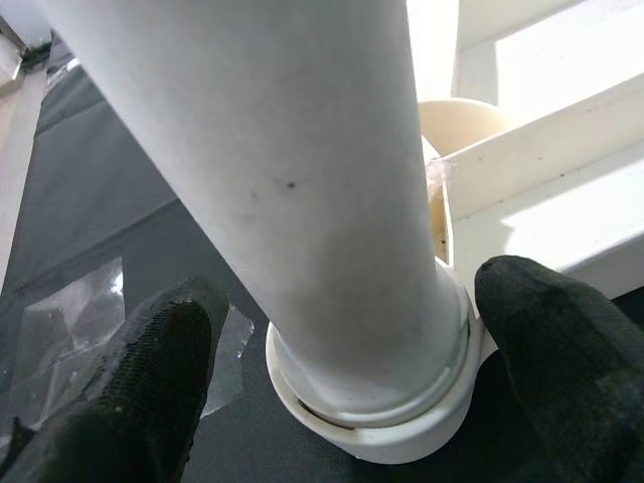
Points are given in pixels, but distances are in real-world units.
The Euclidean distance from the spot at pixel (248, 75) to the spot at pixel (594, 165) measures 17.6 cm.
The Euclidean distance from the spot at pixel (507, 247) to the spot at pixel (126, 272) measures 23.2 cm.
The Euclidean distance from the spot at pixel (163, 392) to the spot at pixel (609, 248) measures 12.9 cm.
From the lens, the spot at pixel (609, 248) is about 12.4 cm away.
